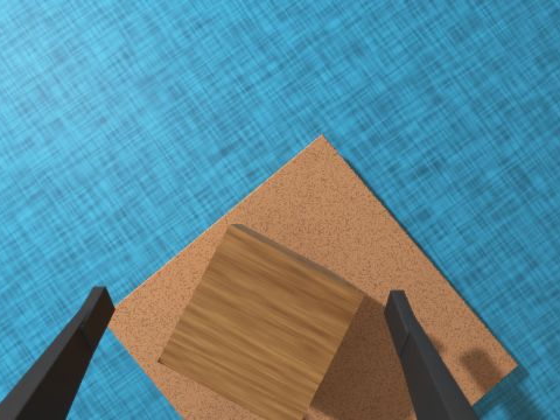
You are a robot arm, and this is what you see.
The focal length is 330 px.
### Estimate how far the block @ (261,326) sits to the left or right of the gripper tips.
0.6 centimeters to the right

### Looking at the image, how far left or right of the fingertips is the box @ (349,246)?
5.5 centimeters to the right

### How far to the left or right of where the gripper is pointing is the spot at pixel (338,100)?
5.3 centimeters to the right

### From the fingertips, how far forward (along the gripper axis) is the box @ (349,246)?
6.1 centimeters

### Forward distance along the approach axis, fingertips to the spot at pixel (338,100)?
13.7 centimeters

